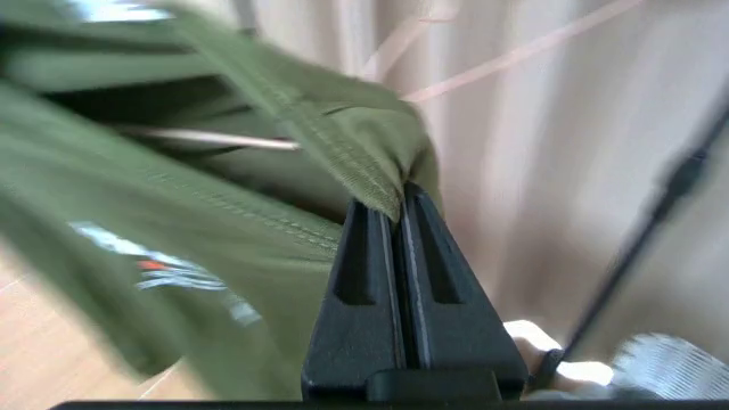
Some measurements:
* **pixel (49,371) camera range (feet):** 3.9
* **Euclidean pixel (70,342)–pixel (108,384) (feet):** 0.8
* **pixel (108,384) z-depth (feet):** 3.8
